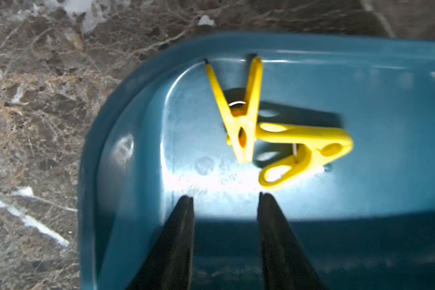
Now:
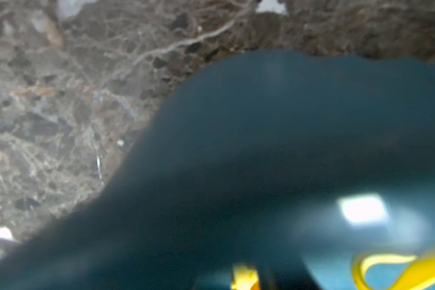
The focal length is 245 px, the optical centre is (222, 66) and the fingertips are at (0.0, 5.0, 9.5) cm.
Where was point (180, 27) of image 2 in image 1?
[155, 35]
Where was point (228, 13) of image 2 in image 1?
[182, 26]
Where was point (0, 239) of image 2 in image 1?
[23, 196]
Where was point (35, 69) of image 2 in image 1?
[64, 64]
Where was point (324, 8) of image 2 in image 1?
[235, 21]
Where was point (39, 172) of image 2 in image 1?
[59, 137]
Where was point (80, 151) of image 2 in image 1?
[90, 120]
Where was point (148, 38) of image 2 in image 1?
[136, 42]
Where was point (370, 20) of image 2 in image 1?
[261, 27]
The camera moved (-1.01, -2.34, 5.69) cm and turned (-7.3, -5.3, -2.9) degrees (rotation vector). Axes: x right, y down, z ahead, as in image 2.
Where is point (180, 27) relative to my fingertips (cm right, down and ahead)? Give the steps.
In image 1: (155, 35)
Lens distortion: small
Corrected for the turn = (155, 35) rotated by (7.3, 5.3, 2.9) degrees = (180, 1)
Disparity in y = 1 − 27 = -26 px
Pixels from centre = 1 − 66 = -65 px
Depth = (focal length × move down − pixels from centre × move ahead) / disparity = (245 × (-2.34) − (-65) × 5.69) / (-26) = (-573.3 − (-369.85)) / (-26) = -203.45 / (-26) = 7.8 cm
Right of the camera = (x − centre x) × depth / focal length = (180 − 222) × 7.8 / 245 = -1.3 cm
Down from the camera = (y − centre y) × depth / focal length = (27 − 66) × 7.8 / 245 = -1.2 cm
From the fingertips = (right, down, depth) − fingertips = (-1.3, -1.2, 7.8) − (0.0, 5.0, 9.5) = (-1.3, -6.2, -1.7) cm
Between the fingers? no
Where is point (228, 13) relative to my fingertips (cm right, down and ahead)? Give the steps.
In image 1: (182, 26)
Lens distortion: small
Corrected for the turn = (182, 26) rotated by (7.3, 5.3, 2.9) degrees = (207, -8)
Disparity in x = 207 − 228 = -21 px
Pixels from centre = 207 − 222 = -15 px
Depth = (focal length × move right − pixels from centre × move ahead) / disparity = (245 × (-1.01) − (-15) × 5.69) / (-21) = (-247.45 − (-85.35)) / (-21) = -162.1 / (-21) = 7.7 cm
Right of the camera = (x − centre x) × depth / focal length = (228 − 222) × 7.7 / 245 = 0.2 cm
Down from the camera = (y − centre y) × depth / focal length = (13 − 66) × 7.7 / 245 = -1.7 cm
From the fingertips = (right, down, depth) − fingertips = (0.2, -1.7, 7.7) − (0.0, 5.0, 9.5) = (0.2, -6.7, -1.8) cm
Between the fingers? no
